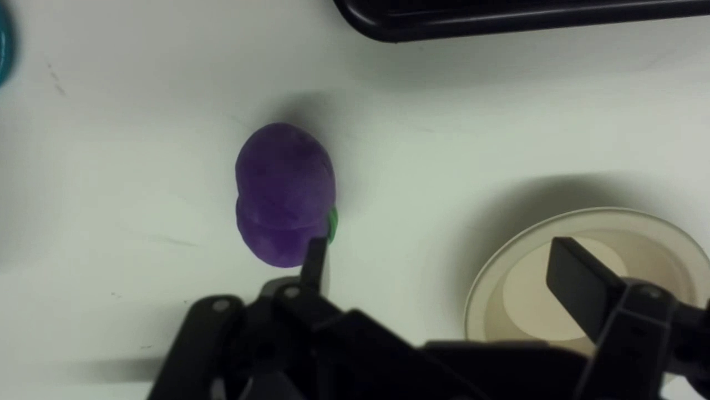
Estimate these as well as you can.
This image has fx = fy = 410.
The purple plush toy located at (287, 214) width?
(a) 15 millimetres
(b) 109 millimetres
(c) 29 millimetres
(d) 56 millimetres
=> (d) 56 millimetres
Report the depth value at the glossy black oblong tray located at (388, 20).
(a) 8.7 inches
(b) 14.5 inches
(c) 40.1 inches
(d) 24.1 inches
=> (a) 8.7 inches
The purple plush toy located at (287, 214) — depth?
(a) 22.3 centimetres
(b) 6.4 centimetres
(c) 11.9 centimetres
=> (a) 22.3 centimetres
